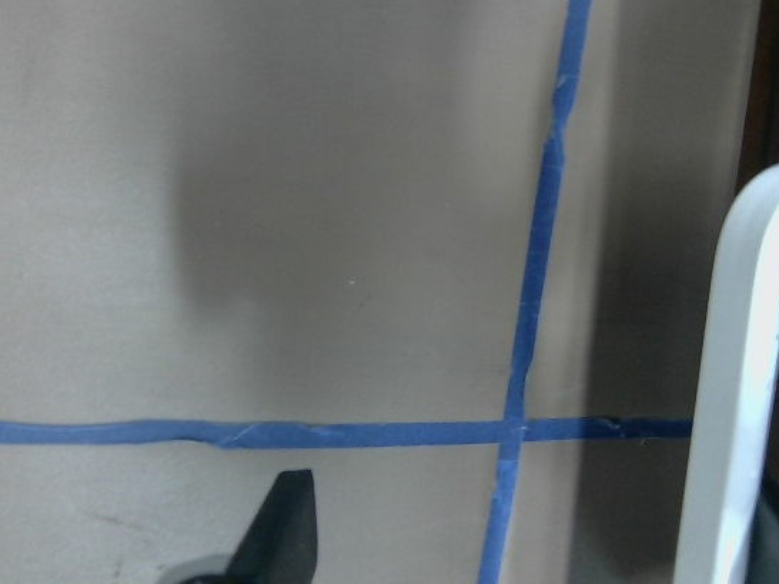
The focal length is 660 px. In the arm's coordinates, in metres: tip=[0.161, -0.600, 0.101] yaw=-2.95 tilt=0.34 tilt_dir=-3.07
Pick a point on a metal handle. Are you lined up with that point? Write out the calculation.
Metal handle: pixel (735, 371)
Where the gripper would land: (401, 349)
Offset right in the picture: about 0.046 m
Offset up in the picture: about 0.028 m (measured in the arm's xy plane; from this camera angle, the point appears below the landing spot)
Picture right, in the arm's axes = (cos(yaw), sin(yaw)) = (cos(-2.95), sin(-2.95)) = (-0.982, -0.190)
Picture up, in the arm's axes = (-sin(yaw), cos(yaw)) = (0.190, -0.982)
Move = offset right * picture right + offset up * picture up = 0.046 * (-0.982, -0.190) + 0.028 * (0.190, -0.982) = (-0.040, -0.036) m
Goal = tip + move = (0.161, -0.600) + (-0.040, -0.036) = (0.121, -0.636) m
Length of the move = sqrt((-0.040)^2 + (-0.036)^2) = 0.054 m
Lined up (within 0.02 m)? 0.054 >= 0.02, so no
